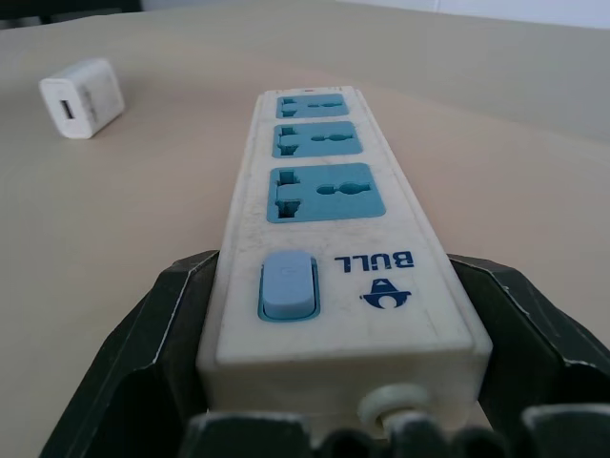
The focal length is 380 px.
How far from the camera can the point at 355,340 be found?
6.7 cm

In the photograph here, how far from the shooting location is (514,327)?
6.3 centimetres

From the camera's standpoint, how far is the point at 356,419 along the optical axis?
0.234ft

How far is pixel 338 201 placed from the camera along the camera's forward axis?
0.335ft

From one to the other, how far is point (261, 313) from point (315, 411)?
21 mm

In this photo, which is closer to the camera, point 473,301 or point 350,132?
point 473,301

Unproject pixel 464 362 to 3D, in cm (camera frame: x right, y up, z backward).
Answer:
(2.9, -2.4, -6.6)

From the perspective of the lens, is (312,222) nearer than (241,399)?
No

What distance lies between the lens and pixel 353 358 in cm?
6.5

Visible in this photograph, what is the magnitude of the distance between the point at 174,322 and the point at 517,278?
2.45 inches

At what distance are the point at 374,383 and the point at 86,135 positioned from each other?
0.808ft

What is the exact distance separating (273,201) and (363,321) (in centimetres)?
4.6

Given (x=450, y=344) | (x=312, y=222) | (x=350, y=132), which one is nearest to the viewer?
(x=450, y=344)

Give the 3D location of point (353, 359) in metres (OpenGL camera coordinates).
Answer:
(0.009, -0.023, -0.065)

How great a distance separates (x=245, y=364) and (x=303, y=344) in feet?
0.035

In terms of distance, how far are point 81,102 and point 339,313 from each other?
0.748 feet

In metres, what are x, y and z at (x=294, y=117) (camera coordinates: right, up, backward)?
(-0.003, 0.046, -0.155)

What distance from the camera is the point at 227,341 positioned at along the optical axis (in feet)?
0.220

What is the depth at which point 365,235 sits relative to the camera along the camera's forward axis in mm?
89

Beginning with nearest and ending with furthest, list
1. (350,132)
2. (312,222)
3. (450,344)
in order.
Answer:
1. (450,344)
2. (312,222)
3. (350,132)

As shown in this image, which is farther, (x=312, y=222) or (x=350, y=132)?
(x=350, y=132)

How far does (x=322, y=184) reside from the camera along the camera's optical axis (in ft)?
0.361

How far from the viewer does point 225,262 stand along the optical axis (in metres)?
0.084
